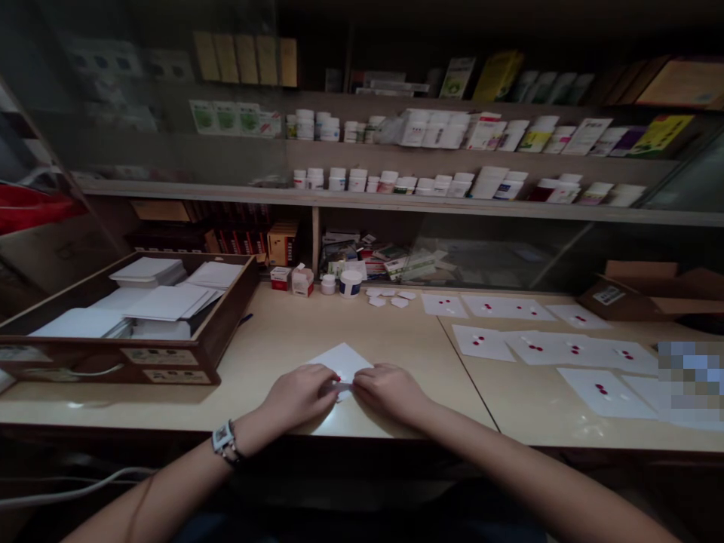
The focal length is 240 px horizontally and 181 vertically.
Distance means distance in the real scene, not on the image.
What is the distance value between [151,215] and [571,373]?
3.440ft

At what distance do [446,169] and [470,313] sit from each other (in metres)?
0.443

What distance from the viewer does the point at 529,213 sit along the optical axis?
21.64 inches

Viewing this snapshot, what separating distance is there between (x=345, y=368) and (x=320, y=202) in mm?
424

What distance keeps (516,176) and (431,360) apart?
1.690 ft

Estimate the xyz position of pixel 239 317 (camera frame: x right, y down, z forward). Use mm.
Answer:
(-264, 131, 485)

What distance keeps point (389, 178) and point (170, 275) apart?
1.910 ft

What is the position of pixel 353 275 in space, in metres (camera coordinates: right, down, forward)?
(-0.023, 0.012, 0.579)

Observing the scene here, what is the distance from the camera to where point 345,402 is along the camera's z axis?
0.377 m

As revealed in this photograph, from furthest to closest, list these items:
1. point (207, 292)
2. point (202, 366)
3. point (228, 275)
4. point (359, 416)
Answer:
point (228, 275) > point (207, 292) > point (359, 416) > point (202, 366)

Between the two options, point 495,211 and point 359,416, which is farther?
point 495,211

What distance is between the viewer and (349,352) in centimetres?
45.9

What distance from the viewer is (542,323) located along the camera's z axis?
0.632 meters

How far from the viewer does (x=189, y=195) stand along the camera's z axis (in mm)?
447

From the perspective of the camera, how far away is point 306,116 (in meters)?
0.451

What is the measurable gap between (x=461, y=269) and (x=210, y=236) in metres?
0.751

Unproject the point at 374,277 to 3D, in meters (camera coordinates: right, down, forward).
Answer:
(0.031, 0.022, 0.696)

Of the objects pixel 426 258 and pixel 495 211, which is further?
pixel 426 258

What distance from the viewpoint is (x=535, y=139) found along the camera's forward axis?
1.753 feet

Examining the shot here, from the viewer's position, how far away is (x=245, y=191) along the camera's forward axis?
45.4cm

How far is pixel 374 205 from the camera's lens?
501 millimetres

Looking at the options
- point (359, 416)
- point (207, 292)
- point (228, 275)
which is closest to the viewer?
point (359, 416)

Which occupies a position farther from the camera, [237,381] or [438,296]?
[438,296]
